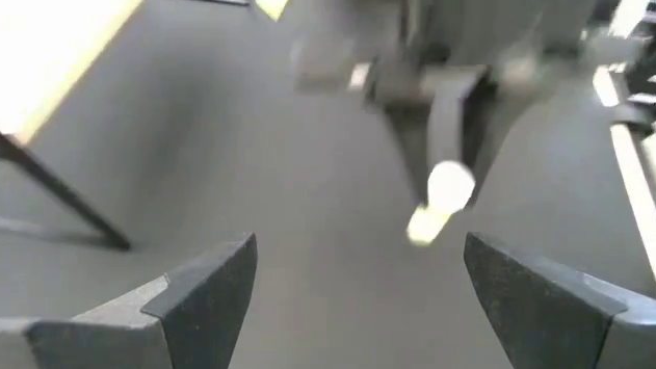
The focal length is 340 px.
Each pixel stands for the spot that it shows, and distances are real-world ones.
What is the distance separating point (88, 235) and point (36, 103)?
15.6 cm

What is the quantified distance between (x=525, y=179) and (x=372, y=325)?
235 millimetres

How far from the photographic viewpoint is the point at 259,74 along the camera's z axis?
0.44m

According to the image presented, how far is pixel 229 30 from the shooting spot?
0.48 metres

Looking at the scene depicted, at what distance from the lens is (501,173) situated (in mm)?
371

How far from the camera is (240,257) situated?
3.47 inches

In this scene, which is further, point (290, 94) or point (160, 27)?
point (160, 27)

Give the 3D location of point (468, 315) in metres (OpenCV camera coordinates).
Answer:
(0.122, 0.114, 0.290)

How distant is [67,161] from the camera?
35.6 centimetres

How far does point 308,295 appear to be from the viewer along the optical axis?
29.4cm

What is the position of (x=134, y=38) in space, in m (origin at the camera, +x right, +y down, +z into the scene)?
(-0.268, -0.202, 0.465)

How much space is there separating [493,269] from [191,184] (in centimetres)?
31.9

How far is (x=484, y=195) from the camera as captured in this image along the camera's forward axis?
355mm

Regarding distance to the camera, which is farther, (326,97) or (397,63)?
(326,97)

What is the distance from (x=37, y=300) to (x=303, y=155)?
0.27 meters

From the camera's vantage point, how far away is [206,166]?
14.20 inches

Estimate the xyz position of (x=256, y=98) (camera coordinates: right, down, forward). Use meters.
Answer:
(-0.088, -0.106, 0.415)

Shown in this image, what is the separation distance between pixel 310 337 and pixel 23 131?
0.24 m

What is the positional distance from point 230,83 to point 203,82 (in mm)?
34

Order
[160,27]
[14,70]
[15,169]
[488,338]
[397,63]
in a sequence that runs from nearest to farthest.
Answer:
[397,63], [14,70], [488,338], [15,169], [160,27]

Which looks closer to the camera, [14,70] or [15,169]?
[14,70]

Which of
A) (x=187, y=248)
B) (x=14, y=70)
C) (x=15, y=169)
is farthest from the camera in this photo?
(x=15, y=169)

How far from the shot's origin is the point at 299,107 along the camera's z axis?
0.41 meters
